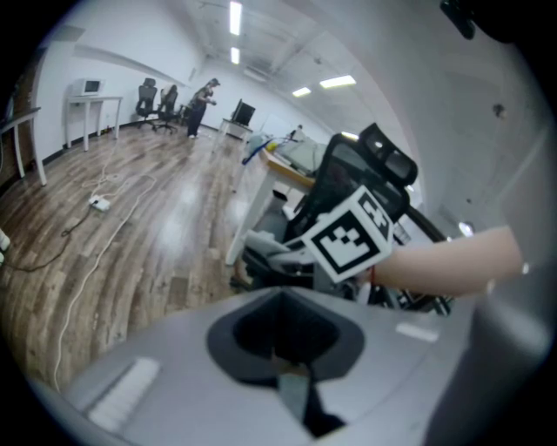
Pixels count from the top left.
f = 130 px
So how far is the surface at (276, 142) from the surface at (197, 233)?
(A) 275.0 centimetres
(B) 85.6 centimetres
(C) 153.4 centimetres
(B) 85.6 centimetres
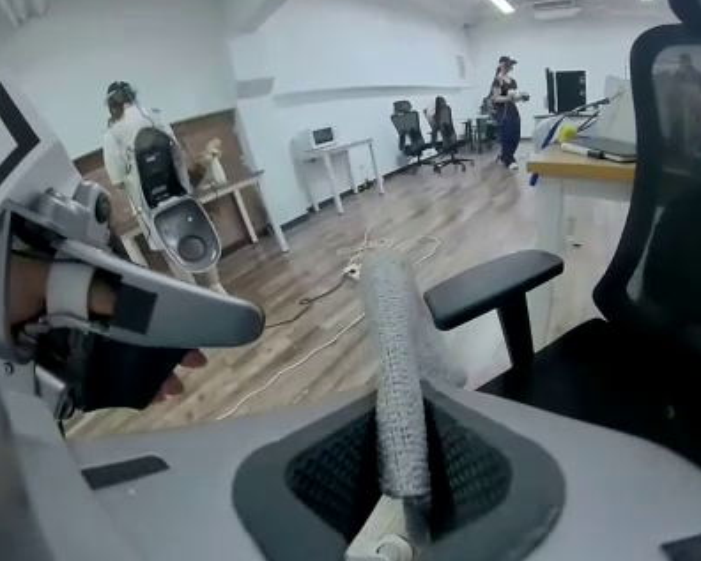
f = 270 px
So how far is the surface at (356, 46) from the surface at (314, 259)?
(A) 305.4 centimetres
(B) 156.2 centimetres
(A) 305.4 centimetres
